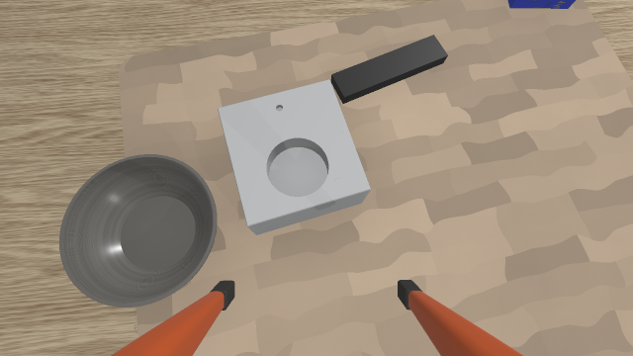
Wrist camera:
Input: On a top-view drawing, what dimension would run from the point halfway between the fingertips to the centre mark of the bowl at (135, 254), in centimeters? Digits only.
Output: 10.9
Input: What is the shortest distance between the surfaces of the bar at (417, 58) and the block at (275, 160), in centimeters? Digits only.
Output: 1.2
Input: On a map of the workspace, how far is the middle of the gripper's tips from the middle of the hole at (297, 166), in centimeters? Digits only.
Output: 7.0
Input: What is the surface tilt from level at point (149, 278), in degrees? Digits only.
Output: 41
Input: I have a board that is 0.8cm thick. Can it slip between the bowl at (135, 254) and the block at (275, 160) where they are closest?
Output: yep
